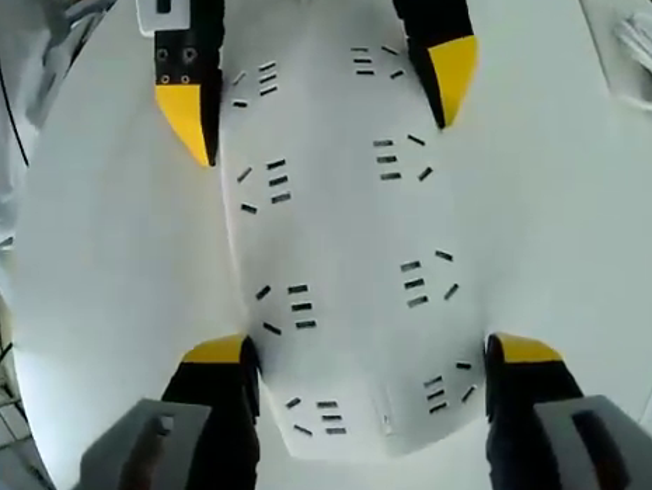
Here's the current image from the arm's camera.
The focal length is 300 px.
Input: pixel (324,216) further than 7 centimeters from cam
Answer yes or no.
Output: Yes
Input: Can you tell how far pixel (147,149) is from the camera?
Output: 14.2 centimeters
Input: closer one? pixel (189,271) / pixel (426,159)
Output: Pixel (426,159)
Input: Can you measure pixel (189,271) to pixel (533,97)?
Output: 20.9 centimeters
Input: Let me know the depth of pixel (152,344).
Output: 13.7 centimeters
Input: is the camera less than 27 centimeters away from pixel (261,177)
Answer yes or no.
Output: Yes
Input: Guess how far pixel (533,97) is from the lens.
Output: 12.3 centimeters
